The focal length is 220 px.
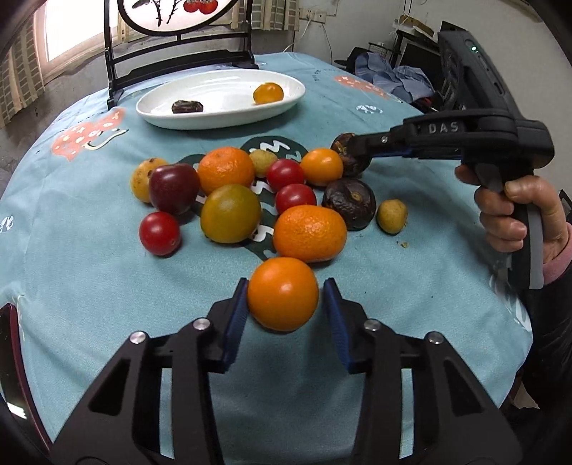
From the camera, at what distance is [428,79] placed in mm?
912

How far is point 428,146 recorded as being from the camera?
0.112m

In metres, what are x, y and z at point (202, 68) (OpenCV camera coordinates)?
(-0.228, -0.435, 0.456)

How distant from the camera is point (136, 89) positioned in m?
0.360

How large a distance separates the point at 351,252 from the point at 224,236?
0.294 ft

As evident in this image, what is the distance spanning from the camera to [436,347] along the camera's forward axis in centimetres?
5.6

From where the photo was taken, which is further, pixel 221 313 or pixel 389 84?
pixel 389 84

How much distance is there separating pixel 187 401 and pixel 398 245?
0.172 meters

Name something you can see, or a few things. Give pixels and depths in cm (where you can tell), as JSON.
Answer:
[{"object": "greenish-yellow citrus", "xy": [230, 213], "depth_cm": 13.0}, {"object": "teal tablecloth", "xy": [89, 268]}, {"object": "dark-red plum", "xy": [174, 188], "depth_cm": 13.2}, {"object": "black wooden stand", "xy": [118, 78]}, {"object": "shrivelled brown fruit", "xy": [349, 204], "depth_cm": 15.7}]

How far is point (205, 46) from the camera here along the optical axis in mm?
763

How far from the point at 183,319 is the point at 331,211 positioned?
0.360 feet

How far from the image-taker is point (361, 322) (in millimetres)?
78

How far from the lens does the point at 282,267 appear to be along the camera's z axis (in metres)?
0.105

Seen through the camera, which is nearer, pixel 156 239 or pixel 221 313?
pixel 221 313

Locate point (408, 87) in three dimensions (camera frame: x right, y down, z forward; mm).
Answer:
(626, -713, 823)

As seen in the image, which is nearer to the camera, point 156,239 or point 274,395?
point 274,395

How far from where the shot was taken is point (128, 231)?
0.142 m

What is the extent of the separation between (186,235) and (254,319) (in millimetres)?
77
